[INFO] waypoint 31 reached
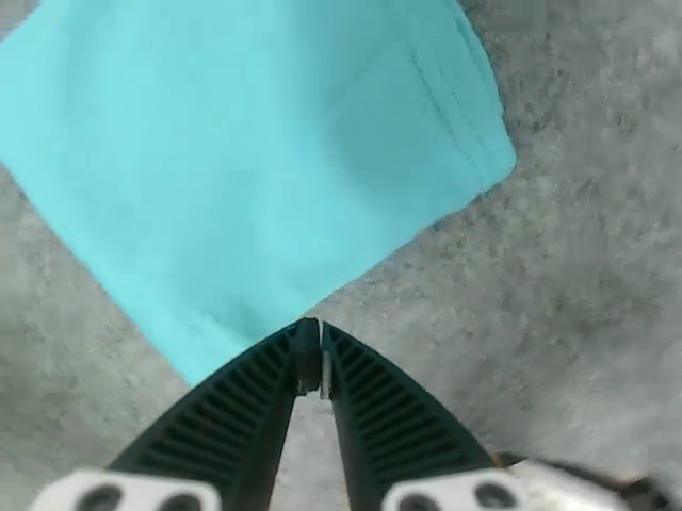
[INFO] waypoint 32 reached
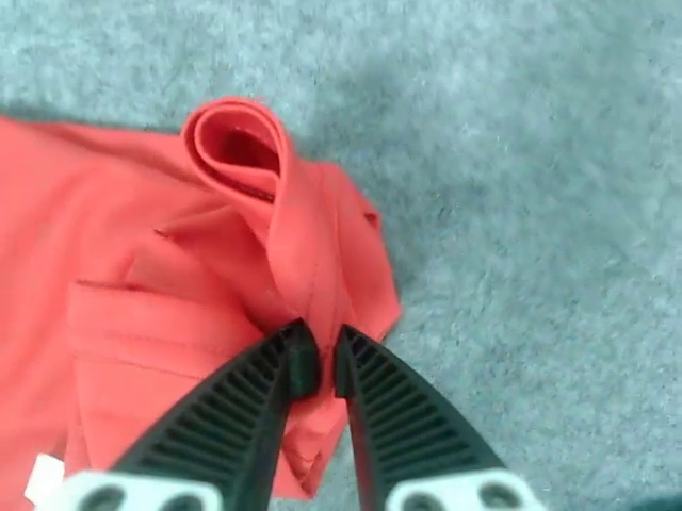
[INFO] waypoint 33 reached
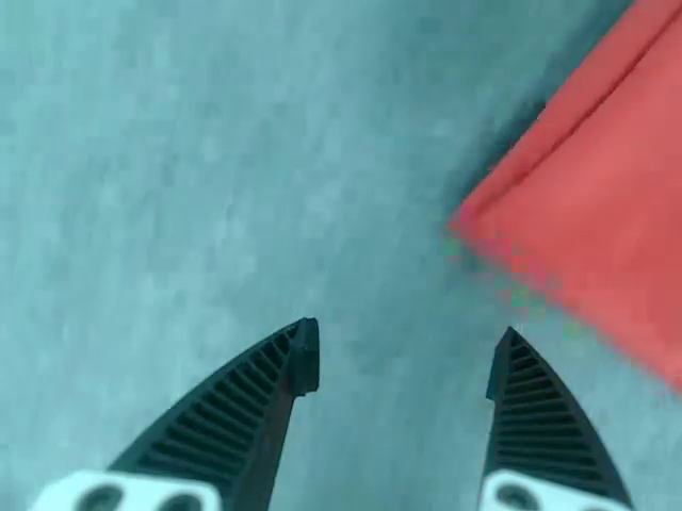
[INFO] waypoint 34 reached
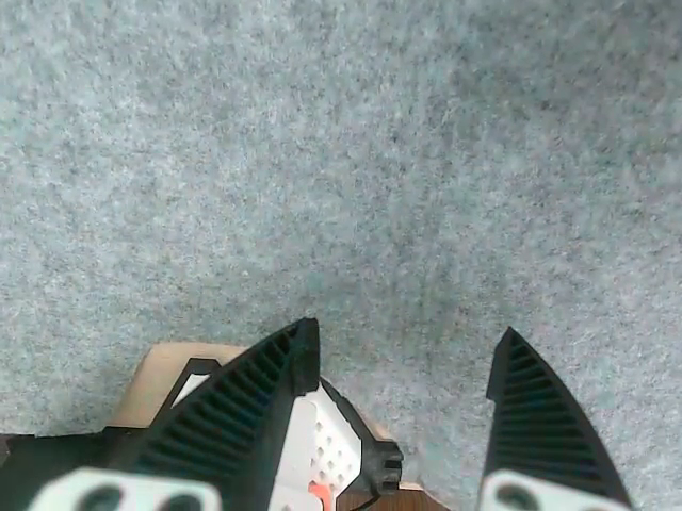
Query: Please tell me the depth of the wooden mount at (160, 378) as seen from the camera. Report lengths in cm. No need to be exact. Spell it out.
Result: Twenty-five centimetres.
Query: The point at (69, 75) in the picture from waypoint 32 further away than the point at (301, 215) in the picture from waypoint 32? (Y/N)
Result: Y.
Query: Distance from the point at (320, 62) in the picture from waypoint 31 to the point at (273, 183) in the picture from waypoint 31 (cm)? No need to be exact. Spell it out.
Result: Five centimetres.
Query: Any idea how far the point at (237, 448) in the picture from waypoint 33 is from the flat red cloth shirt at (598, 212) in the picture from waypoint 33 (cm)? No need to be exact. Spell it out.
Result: Eighteen centimetres.
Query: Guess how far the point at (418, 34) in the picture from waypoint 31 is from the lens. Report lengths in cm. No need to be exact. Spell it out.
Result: Eighteen centimetres.
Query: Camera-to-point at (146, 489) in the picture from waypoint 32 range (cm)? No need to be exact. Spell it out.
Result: Seven centimetres.
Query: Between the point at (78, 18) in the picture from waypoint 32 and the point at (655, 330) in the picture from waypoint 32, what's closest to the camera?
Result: The point at (78, 18) in the picture from waypoint 32.
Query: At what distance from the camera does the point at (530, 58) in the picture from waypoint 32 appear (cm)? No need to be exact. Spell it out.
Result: Nineteen centimetres.
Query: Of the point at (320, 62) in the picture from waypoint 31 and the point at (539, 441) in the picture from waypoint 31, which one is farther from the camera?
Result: The point at (539, 441) in the picture from waypoint 31.
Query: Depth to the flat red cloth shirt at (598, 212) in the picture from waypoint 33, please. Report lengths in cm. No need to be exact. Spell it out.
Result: Twenty centimetres.
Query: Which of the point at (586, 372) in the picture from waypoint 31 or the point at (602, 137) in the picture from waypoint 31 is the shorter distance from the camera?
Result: The point at (602, 137) in the picture from waypoint 31.
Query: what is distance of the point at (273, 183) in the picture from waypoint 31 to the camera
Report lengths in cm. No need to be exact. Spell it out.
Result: Twenty centimetres.
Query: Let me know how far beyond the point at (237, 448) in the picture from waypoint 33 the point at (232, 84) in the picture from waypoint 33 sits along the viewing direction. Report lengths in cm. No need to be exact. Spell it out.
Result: Thirteen centimetres.
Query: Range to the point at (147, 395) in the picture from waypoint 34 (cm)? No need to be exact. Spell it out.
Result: Twenty-six centimetres.
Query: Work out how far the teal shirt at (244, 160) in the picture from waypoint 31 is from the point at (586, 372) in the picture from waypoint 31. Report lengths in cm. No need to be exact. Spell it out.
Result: Eighteen centimetres.
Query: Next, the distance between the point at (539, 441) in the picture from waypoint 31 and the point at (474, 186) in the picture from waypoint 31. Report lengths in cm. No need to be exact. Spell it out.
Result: Thirteen centimetres.
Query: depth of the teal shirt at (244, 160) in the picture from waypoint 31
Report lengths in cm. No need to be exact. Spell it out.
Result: Twenty centimetres.
